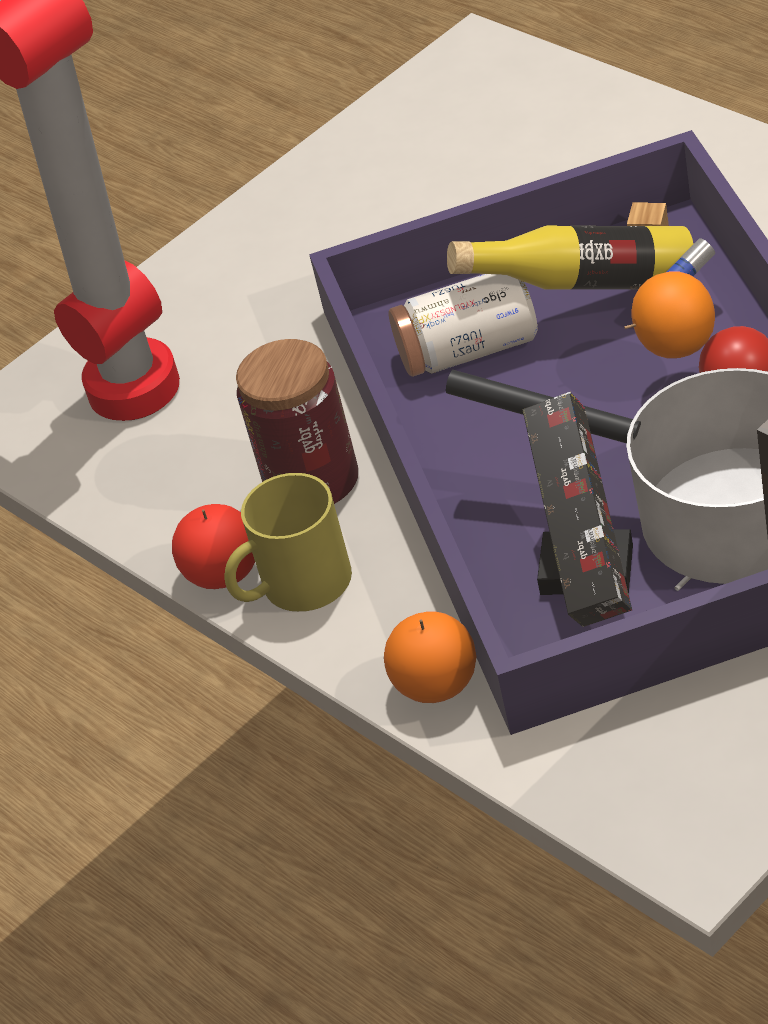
Given the jar seen at <296, 415> and the point at <459, 187>, the farther one from the lens is the point at <459, 187>.
Looking through the camera, the point at <693, 348> is about 7.2 ft away.
The bottle seen at <576, 256> lies at a distance from the jar seen at <296, 415> of about 1.1 ft.
